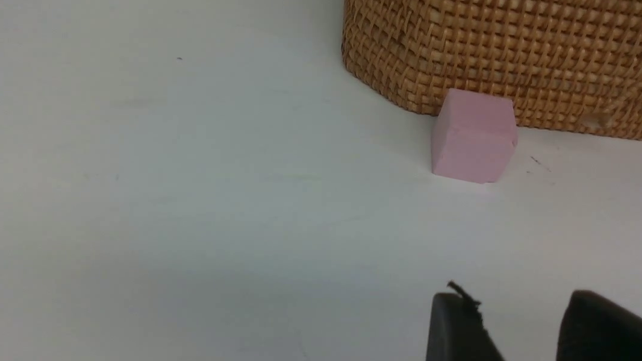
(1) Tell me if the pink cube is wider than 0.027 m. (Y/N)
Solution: Y
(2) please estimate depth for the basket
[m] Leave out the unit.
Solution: 0.293
